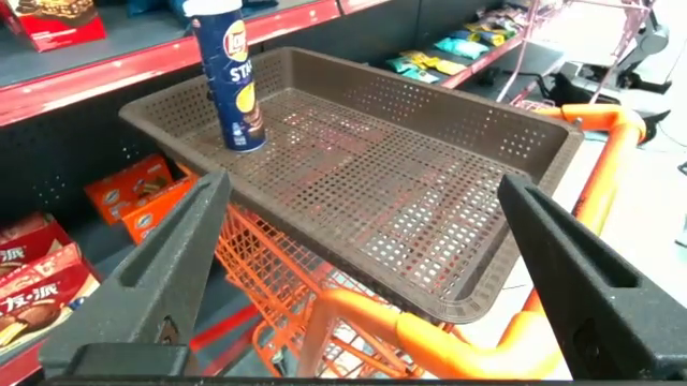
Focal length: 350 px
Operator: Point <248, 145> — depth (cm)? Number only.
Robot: 54.8
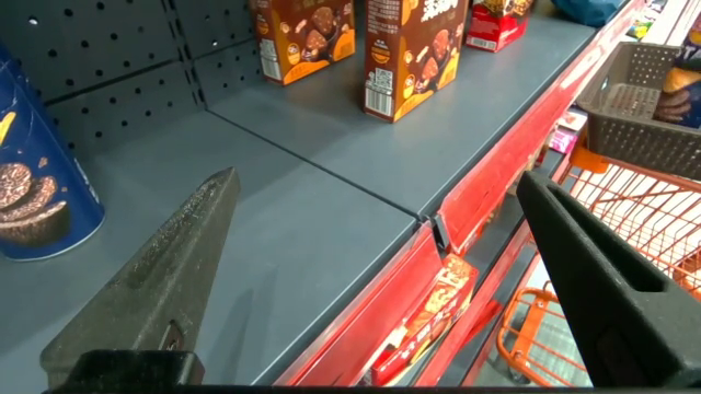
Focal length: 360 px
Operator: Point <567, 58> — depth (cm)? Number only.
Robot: 50.7
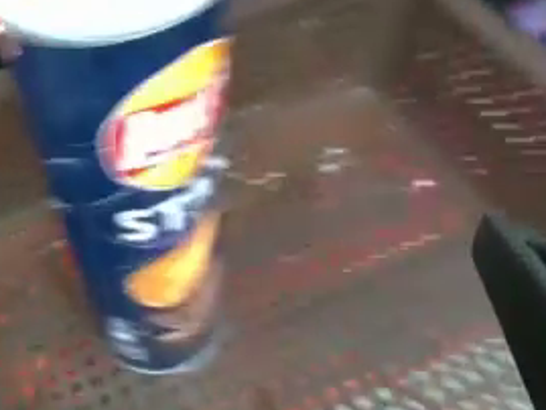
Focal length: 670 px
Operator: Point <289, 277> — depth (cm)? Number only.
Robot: 38.4
